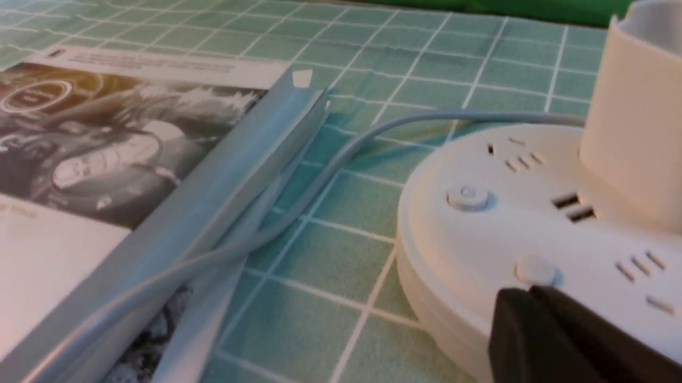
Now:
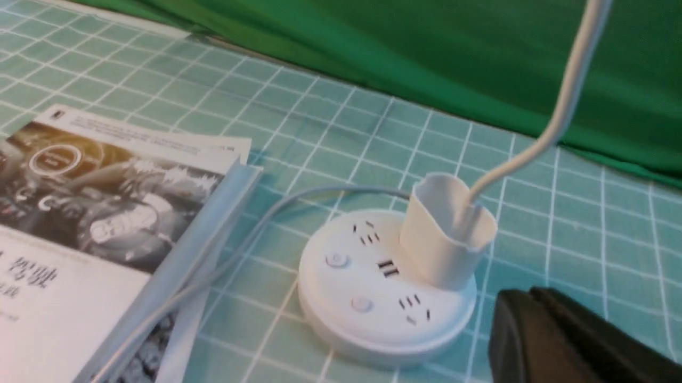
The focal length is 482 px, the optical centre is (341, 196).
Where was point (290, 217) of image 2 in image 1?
[375, 162]
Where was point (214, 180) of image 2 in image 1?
[251, 96]
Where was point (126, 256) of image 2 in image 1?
[97, 204]
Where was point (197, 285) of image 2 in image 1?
[219, 251]
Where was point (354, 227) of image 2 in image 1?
[489, 148]
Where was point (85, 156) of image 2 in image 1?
[77, 89]
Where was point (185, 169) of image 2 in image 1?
[210, 89]
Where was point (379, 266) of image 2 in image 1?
[555, 204]
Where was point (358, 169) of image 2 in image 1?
[473, 96]
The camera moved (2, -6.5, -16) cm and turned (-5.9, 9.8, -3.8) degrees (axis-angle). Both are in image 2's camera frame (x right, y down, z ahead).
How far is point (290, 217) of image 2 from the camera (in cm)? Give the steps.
In image 1: (375, 162)
Lens distortion: small
With the camera's turn undone = (375, 162) rotated by (5.9, -9.8, 3.8) degrees = (296, 111)
Disparity in y = 111 − 217 = -106 px
Pixels from centre = 111 − 196 = -85 px
Depth = (focal length × move down − pixels from centre × move ahead) / disparity = (482 × (-6.5) − (-85) × (-16)) / (-106) = (-3133 − 1360) / (-106) = -4493 / (-106) = 42.4 cm
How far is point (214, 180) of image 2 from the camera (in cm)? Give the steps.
In image 1: (251, 96)
Lens distortion: small
With the camera's turn undone = (251, 96) rotated by (5.9, -9.8, 3.8) degrees = (167, 27)
Disparity in y = 27 − 180 = -153 px
Pixels from centre = 27 − 196 = -169 px
Depth = (focal length × move down − pixels from centre × move ahead) / disparity = (482 × (-6.5) − (-169) × (-16)) / (-153) = (-3133 − 2704) / (-153) = -5837 / (-153) = 38.2 cm
